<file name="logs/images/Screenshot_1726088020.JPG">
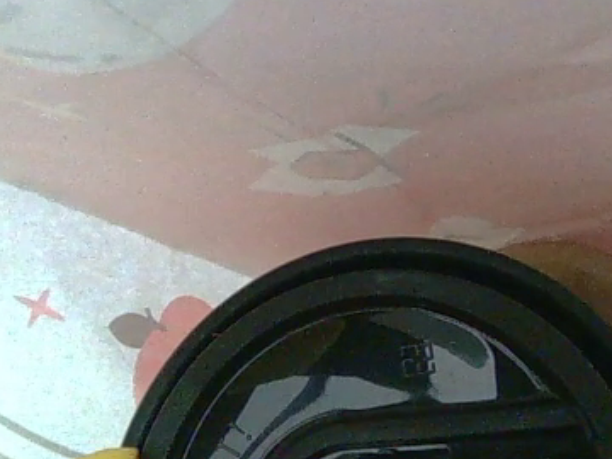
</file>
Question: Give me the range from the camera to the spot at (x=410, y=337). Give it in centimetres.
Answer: 9.5

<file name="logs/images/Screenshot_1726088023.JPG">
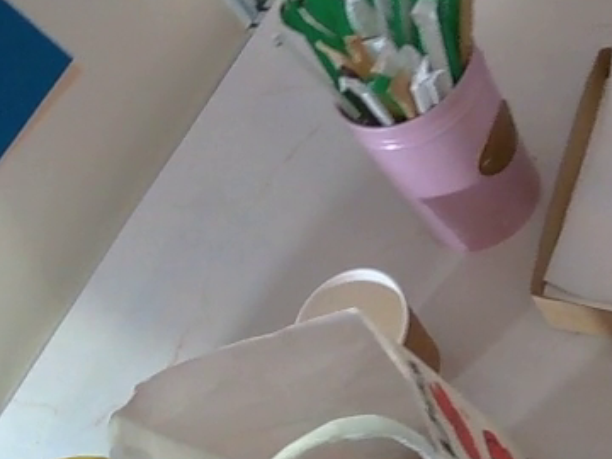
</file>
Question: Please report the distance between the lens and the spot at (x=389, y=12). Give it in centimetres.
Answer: 41.3

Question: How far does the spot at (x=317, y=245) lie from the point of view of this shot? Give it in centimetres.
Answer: 62.5

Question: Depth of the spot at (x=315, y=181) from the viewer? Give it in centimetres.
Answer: 67.4

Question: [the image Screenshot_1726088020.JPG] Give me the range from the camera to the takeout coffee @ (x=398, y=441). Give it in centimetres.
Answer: 8.8

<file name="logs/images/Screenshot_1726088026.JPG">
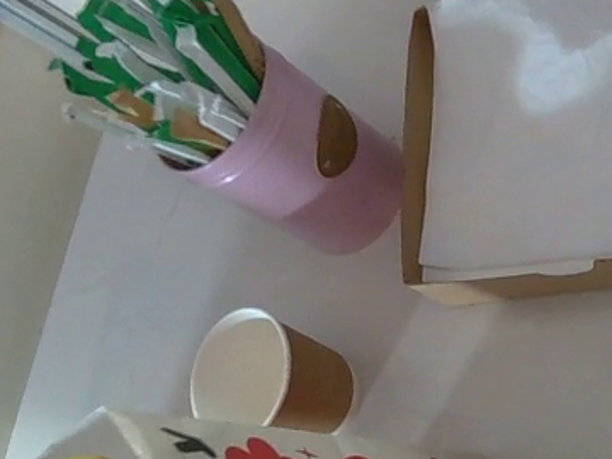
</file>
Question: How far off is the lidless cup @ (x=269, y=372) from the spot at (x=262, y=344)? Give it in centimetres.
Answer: 1.9

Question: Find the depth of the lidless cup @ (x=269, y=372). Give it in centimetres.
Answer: 43.7

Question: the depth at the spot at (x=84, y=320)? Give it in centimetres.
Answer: 74.7

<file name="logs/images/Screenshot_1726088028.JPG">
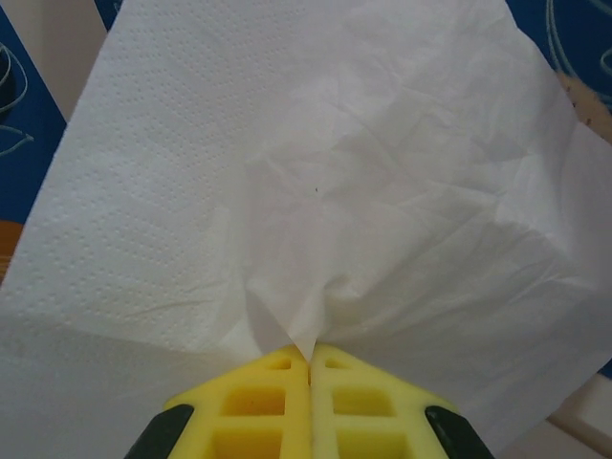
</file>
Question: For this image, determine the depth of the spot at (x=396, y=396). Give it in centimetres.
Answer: 6.7

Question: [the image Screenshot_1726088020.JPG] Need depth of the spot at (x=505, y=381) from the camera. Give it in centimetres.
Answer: 8.9

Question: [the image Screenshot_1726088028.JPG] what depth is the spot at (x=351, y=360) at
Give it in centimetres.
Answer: 8.1

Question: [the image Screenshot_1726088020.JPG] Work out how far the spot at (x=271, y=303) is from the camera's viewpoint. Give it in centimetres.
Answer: 9.9

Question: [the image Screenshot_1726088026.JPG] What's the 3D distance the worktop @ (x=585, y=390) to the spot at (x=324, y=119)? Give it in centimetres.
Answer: 23.4

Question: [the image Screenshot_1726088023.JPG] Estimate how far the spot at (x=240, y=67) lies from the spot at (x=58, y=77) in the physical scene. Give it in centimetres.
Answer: 21.2

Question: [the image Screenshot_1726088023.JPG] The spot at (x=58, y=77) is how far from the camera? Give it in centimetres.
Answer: 81.3

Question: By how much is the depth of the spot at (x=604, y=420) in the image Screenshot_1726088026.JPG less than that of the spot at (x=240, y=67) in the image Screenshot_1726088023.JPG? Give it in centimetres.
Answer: 50.7

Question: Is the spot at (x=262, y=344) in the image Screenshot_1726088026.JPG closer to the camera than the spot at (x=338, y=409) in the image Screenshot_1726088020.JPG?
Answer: No

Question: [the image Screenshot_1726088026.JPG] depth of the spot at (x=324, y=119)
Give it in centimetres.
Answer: 44.3

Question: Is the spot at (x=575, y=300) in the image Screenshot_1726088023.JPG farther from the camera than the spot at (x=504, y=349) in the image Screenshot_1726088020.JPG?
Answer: Yes

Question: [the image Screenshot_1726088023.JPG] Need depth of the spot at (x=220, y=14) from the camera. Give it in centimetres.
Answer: 95.0

